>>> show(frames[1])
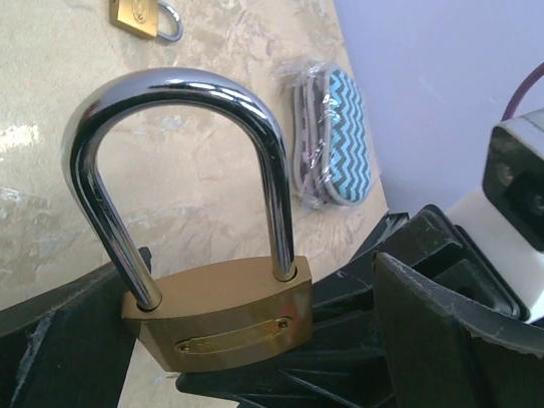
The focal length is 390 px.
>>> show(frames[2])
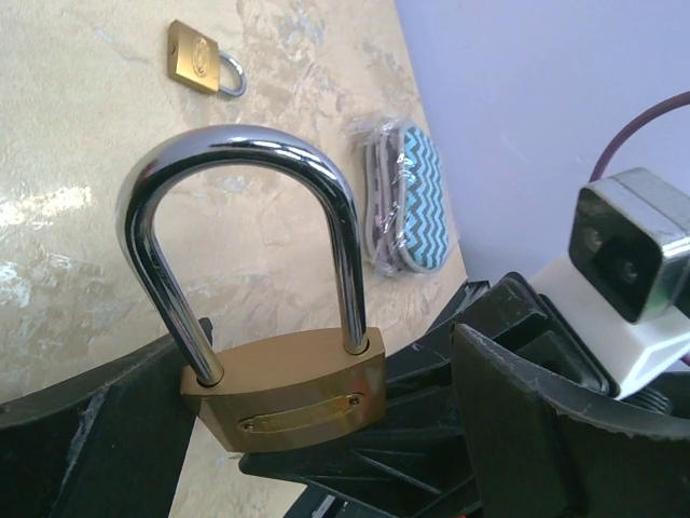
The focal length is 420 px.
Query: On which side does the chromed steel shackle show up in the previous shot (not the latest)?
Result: Left.
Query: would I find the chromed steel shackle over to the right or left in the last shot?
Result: Left.
